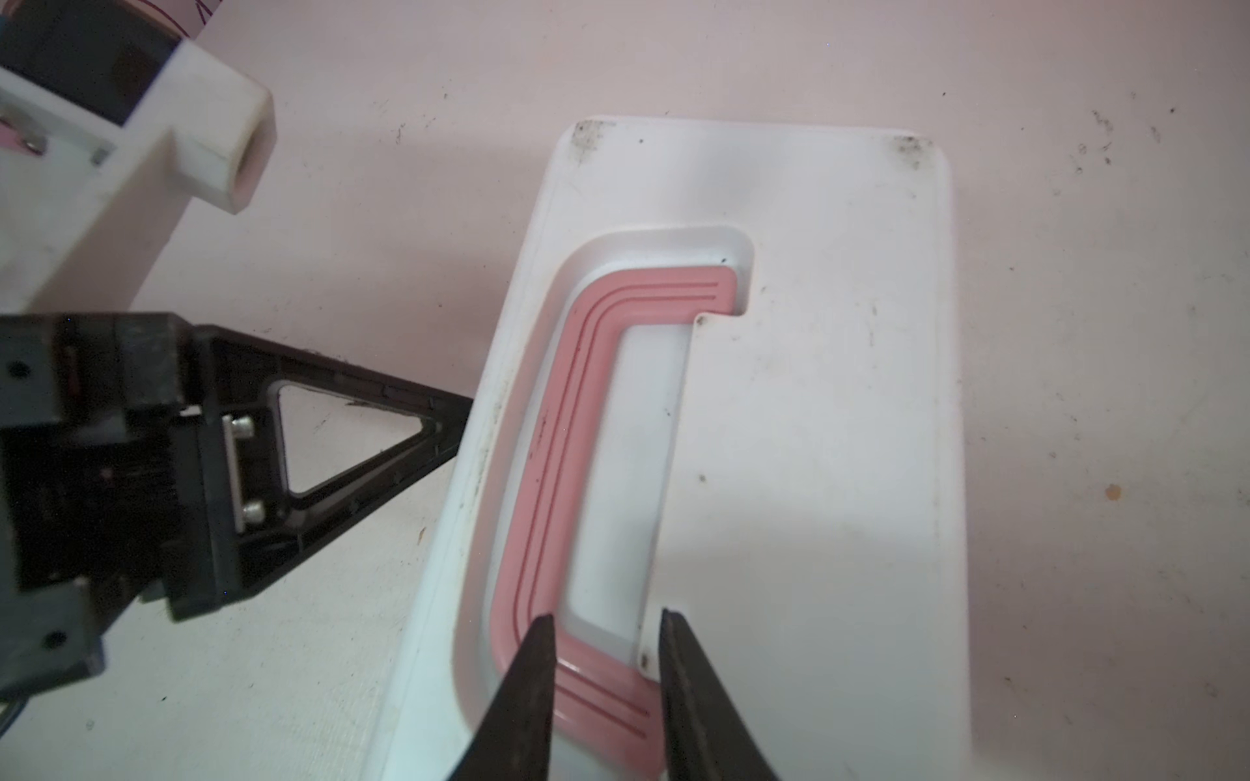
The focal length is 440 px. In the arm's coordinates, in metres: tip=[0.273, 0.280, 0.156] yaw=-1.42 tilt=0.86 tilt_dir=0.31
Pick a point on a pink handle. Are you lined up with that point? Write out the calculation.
Pink handle: pixel (562, 474)
Going straight down, the gripper lands at: (615, 623)
Offset right in the image ≈ -0.016 m
Offset up in the image ≈ 0.040 m
Image right, in the arm's axes = (cos(yaw), sin(yaw)) = (cos(-1.42), sin(-1.42)) = (0.150, -0.989)
Image up, in the arm's axes = (-sin(yaw), cos(yaw)) = (0.989, 0.150)
Move = offset right * image right + offset up * image up = -0.016 * (0.150, -0.989) + 0.040 * (0.989, 0.150) = (0.037, 0.022) m
Target = tip + move = (0.273, 0.280) + (0.037, 0.022) = (0.310, 0.302) m
Length of the move = sqrt(0.037^2 + 0.022^2) = 0.043 m
Lined up (within 0.02 m)? 0.043 >= 0.02, so no
